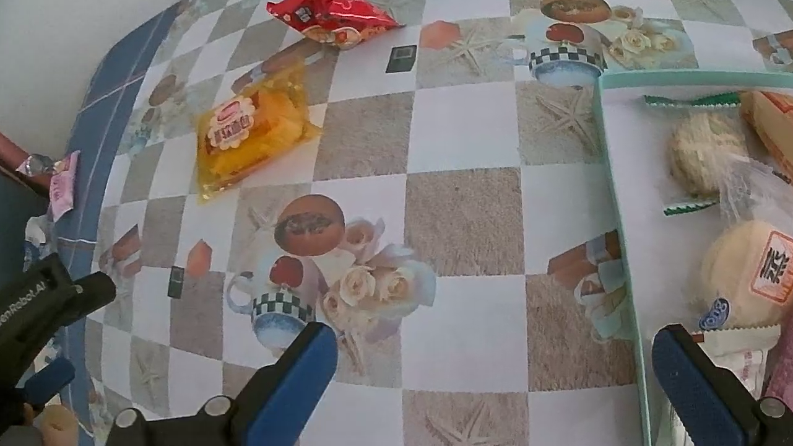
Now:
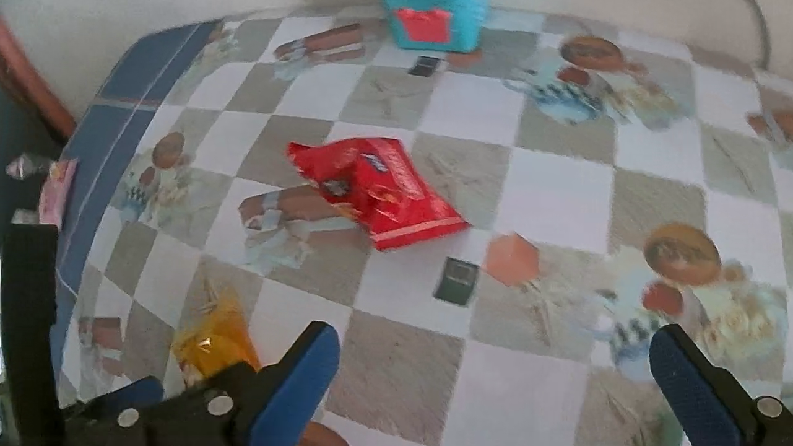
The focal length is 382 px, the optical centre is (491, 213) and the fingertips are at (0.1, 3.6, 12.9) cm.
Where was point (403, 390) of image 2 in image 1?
[372, 139]
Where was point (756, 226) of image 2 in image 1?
out of view
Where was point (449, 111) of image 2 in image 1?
out of view
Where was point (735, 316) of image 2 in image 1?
[634, 37]
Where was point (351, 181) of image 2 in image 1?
[313, 6]
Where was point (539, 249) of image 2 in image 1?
[459, 24]
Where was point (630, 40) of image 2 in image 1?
out of view
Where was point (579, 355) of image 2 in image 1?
[502, 77]
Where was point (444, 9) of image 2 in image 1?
out of view
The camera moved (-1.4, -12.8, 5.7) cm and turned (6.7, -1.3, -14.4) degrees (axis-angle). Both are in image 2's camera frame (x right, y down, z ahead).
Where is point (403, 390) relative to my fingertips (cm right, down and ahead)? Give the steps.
Same point in image 1: (372, 139)
Lens distortion: too large to triangulate
Depth ≈ 17.8 cm
Right of the camera ≈ -4.5 cm
Down from the camera ≈ 9.1 cm
Offset = (right, down, depth) − fingertips = (-4.5, 9.1, 17.8) − (0.1, 3.6, 12.9) = (-4.6, 5.5, 4.9) cm
If I closed now, would that point be between the fingertips? no
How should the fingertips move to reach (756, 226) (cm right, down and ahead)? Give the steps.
Same point in image 1: out of view, so can't triangulate
Depth ≈ 21.2 cm
Right of the camera ≈ 17.9 cm
Down from the camera ≈ 0.9 cm
Offset = (right, down, depth) − fingertips = (17.9, 0.9, 21.2) − (0.1, 3.6, 12.9) = (17.8, -2.7, 8.3) cm
If I closed now, would that point be between the fingertips? no
